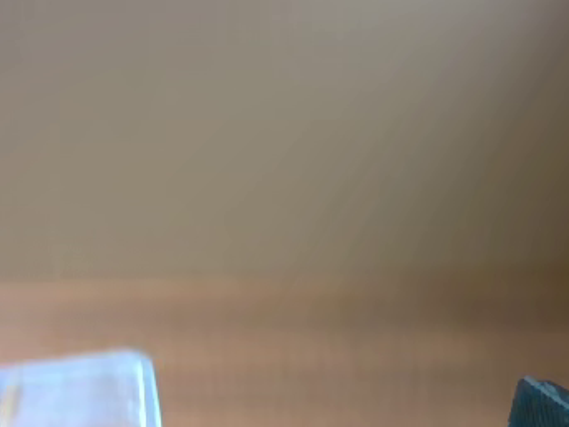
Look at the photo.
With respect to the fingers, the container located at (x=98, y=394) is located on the left.
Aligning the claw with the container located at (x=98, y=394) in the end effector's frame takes 106mm left and 177mm down.
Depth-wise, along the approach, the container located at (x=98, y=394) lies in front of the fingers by 183mm.
